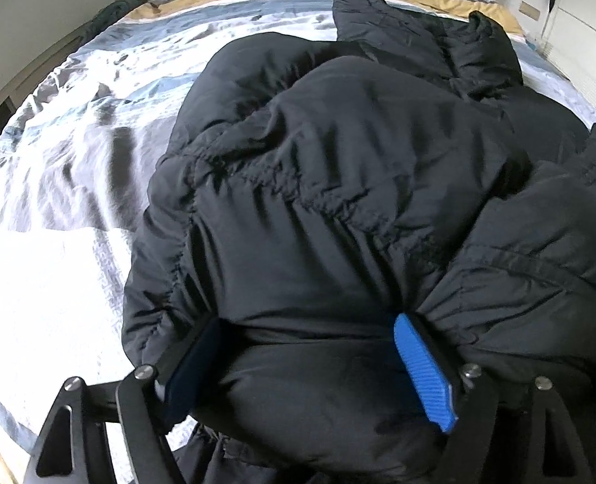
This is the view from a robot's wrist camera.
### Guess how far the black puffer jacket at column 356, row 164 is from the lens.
approximately 9.7 cm

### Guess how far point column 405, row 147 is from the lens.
approximately 9.4 cm

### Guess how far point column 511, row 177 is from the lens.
approximately 9.1 cm

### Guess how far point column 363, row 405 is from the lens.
approximately 7.4 cm

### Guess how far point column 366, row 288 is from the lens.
approximately 9.8 cm

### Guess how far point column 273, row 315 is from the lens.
approximately 10.2 cm

